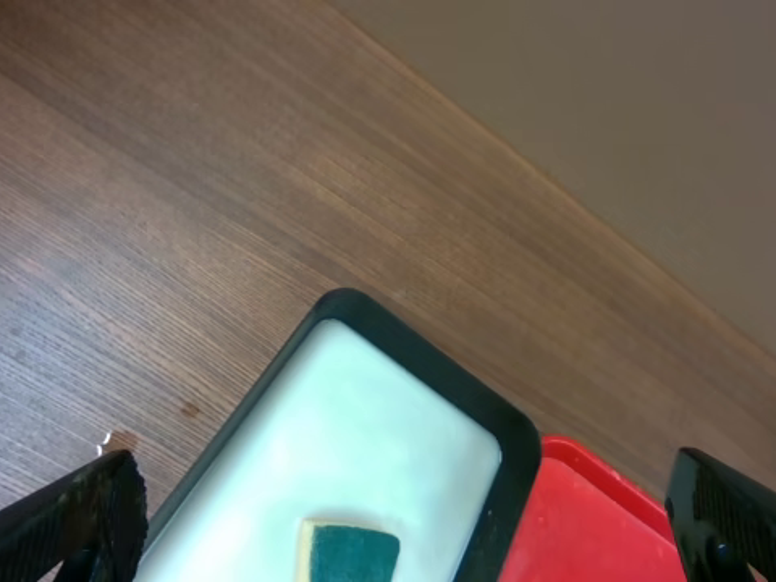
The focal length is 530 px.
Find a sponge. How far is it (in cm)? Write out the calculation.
Position in the image: (346, 552)
Endpoints: (299, 551), (398, 551)
Span in the image = 398 - 299 = 99 px
Physical span ~ 5.6 cm
Depth = focal length * physical span / span in the image = 530 * 5.6 / 99 = 30.0 cm
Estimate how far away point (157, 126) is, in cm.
38.3
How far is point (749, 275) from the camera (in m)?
0.53
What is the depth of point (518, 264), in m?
0.48
